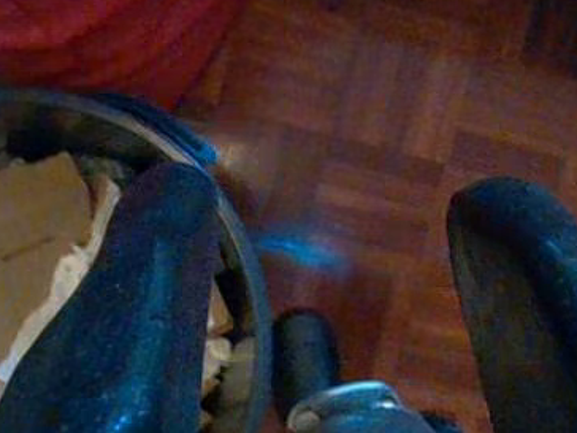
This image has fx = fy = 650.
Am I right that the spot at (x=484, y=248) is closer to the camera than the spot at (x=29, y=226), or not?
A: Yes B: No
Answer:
A: Yes
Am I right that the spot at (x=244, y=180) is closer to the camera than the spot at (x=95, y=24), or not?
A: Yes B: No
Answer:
B: No
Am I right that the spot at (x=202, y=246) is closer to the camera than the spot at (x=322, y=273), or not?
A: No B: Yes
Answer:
B: Yes
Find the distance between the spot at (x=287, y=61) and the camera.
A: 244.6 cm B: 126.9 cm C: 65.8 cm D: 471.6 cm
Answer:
C: 65.8 cm
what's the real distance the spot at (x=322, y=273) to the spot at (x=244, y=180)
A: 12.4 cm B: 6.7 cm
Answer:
A: 12.4 cm
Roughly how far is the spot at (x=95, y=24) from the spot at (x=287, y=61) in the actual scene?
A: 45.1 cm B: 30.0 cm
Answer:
B: 30.0 cm
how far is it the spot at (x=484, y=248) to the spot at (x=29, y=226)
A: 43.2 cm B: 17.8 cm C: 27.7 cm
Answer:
A: 43.2 cm
